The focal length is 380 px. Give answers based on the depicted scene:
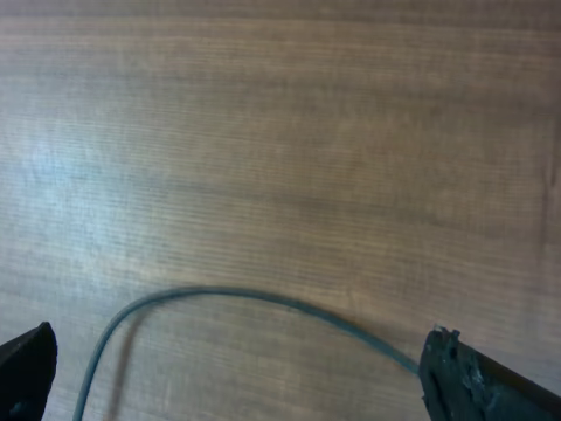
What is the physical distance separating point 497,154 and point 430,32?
0.068 meters

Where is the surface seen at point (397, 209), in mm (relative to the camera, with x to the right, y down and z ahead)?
(53, 0, 180)

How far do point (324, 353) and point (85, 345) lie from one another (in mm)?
118

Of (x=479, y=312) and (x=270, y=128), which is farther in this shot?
(x=270, y=128)

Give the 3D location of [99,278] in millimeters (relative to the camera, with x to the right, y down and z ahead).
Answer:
(-93, 35, 186)

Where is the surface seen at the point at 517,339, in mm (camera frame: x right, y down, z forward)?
(97, 54, 167)

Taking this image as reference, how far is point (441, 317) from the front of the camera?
0.171 meters

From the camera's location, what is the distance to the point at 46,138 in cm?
20.3

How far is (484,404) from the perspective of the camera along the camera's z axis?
76 millimetres

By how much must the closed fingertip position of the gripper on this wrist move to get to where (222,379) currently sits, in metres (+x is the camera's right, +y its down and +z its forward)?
(-0.016, 0.044, 0.079)

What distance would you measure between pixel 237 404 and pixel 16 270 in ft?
0.449

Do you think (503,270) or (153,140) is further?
(153,140)

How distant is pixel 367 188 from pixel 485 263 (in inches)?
2.32

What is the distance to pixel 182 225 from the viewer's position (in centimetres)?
18.8

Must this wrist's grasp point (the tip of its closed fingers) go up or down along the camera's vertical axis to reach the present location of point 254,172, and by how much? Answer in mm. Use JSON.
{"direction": "up", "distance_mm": 54}

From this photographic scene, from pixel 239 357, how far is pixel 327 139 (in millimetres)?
112

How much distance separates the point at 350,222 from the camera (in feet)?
0.595

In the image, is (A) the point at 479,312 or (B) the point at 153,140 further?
(B) the point at 153,140

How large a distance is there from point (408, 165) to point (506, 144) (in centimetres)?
4.3

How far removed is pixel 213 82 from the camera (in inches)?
7.86

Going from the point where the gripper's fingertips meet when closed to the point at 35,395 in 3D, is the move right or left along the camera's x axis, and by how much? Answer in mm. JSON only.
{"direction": "left", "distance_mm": 45}

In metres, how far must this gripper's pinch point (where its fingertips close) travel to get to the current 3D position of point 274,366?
0.087

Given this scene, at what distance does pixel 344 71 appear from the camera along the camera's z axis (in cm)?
19.4

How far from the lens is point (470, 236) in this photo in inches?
6.92

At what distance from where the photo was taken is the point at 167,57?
20.5cm
